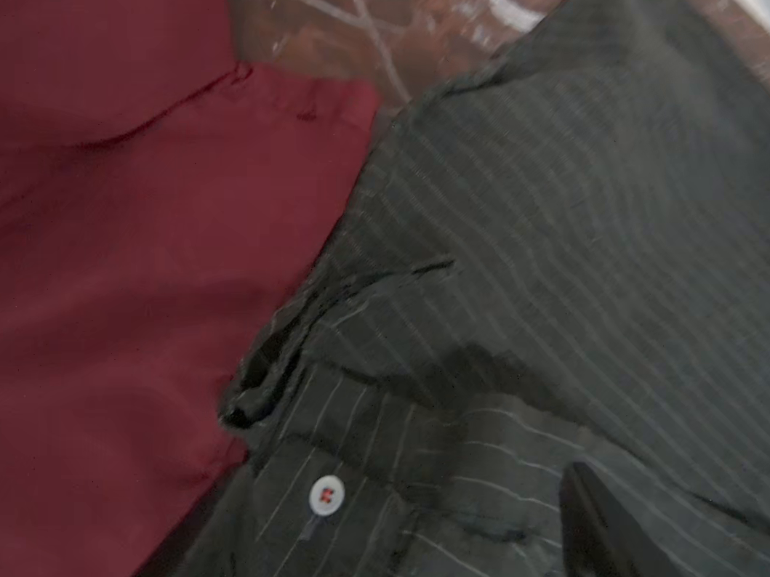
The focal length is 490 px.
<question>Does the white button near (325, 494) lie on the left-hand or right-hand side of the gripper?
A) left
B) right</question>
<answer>A) left</answer>
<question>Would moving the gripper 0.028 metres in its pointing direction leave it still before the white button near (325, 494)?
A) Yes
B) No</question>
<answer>A) Yes</answer>
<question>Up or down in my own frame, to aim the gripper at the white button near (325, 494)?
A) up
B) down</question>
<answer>B) down</answer>
